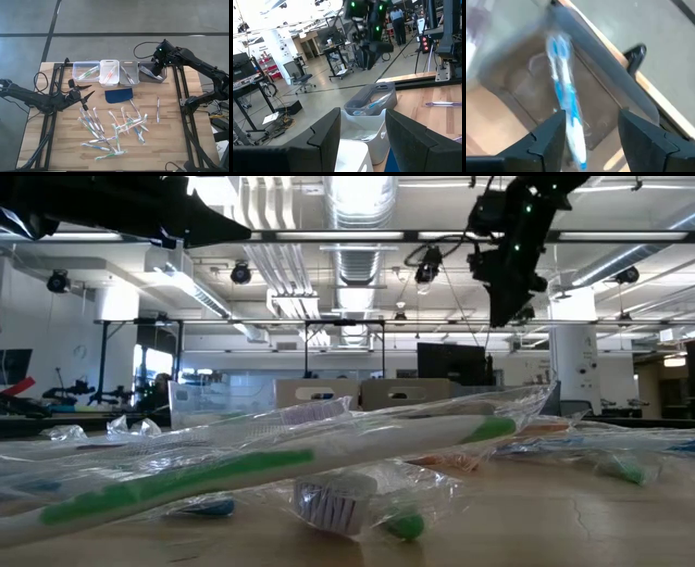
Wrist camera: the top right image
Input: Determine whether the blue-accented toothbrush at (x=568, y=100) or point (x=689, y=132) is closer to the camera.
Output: the blue-accented toothbrush at (x=568, y=100)
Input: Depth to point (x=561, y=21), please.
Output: approx. 228 millimeters
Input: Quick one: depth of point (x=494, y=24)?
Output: approx. 272 millimeters
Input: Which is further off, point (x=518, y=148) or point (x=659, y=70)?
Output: point (x=659, y=70)
